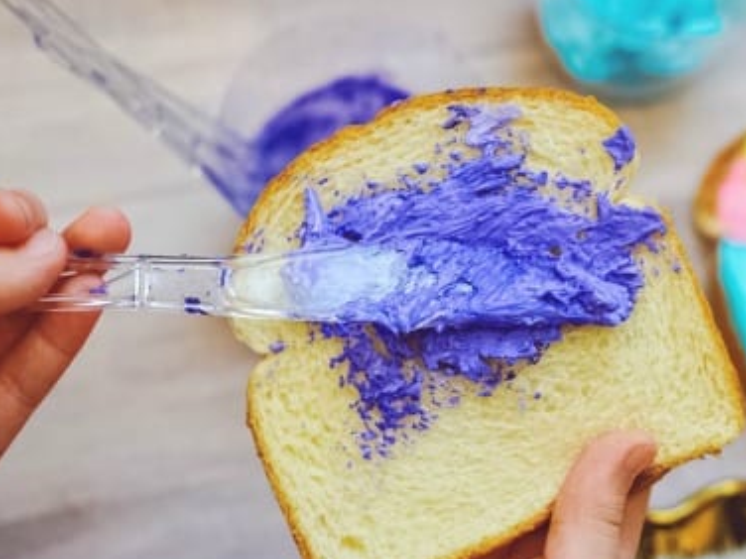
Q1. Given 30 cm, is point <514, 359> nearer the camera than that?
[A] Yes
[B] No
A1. [B] No

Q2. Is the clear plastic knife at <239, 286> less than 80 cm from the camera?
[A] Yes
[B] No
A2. [A] Yes

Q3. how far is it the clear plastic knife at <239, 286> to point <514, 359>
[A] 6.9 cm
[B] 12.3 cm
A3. [A] 6.9 cm

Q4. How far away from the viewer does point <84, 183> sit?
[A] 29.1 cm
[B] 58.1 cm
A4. [B] 58.1 cm

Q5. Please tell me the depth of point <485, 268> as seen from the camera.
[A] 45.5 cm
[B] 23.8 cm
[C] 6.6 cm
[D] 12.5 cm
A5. [A] 45.5 cm

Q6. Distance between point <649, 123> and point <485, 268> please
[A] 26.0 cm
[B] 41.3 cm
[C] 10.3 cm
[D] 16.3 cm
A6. [D] 16.3 cm

